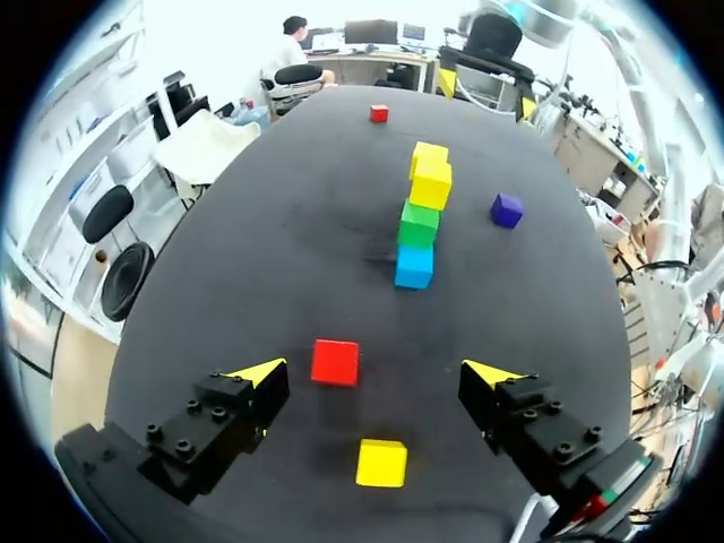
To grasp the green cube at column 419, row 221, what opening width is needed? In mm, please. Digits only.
29
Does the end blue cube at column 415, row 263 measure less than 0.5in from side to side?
no
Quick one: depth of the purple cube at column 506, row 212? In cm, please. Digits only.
25.2
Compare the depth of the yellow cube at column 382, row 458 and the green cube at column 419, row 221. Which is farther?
green cube
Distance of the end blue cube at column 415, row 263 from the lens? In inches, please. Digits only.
7.9
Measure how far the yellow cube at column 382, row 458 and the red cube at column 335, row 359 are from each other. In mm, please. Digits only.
77
